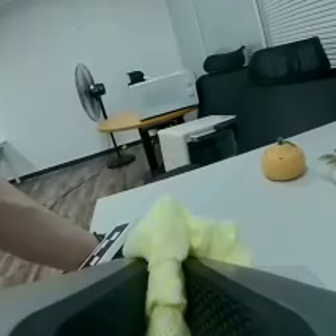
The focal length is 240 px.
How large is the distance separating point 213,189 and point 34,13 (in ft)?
12.634

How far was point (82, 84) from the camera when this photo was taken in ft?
9.167

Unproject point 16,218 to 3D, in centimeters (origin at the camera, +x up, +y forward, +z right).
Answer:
(-5.1, 20.5, -14.4)

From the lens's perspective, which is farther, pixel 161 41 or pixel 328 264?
pixel 161 41

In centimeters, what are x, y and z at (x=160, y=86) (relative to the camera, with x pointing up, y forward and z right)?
(57.4, 159.8, -5.6)

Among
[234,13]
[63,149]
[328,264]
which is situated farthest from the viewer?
[63,149]

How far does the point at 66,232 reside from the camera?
0.749 feet

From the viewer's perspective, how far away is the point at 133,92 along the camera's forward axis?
159.5 cm

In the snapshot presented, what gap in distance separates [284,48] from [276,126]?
1.169ft

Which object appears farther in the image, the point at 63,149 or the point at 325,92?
the point at 63,149

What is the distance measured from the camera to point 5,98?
3174mm

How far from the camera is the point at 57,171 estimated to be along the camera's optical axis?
3.629 metres

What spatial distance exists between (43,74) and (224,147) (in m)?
3.160

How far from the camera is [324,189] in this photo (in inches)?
16.95

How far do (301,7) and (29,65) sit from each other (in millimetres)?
3593

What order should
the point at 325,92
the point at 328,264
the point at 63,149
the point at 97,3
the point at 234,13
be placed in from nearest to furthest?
the point at 328,264, the point at 325,92, the point at 234,13, the point at 97,3, the point at 63,149

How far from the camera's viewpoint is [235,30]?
1559 mm

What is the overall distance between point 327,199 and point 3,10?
14.278 ft

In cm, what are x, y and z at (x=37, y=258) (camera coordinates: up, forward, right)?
(-9.3, 21.9, -13.1)

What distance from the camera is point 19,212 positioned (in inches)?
8.19

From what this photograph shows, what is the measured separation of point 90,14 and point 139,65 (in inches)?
41.70

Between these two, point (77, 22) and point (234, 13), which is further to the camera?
point (77, 22)

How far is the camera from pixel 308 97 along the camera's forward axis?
85.2cm
